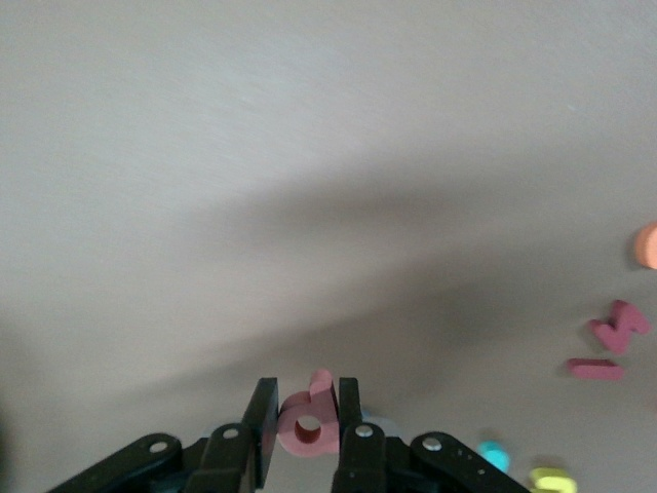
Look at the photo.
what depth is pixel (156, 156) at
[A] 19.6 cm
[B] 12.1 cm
[A]
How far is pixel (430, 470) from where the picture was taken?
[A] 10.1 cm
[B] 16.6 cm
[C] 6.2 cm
[A]
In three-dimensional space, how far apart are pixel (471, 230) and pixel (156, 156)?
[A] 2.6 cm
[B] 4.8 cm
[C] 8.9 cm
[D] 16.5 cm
[D]
